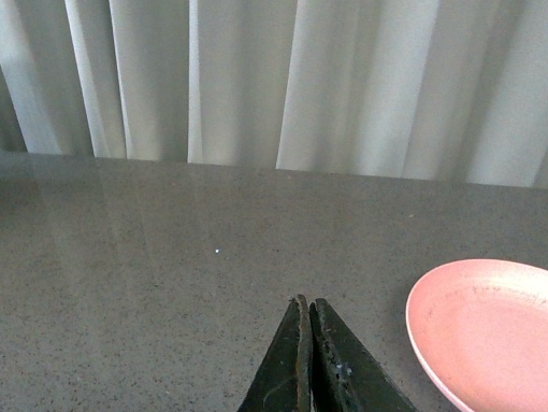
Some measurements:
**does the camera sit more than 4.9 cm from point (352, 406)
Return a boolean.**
true

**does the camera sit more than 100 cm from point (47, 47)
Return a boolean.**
false

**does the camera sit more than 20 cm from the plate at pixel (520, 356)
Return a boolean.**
true

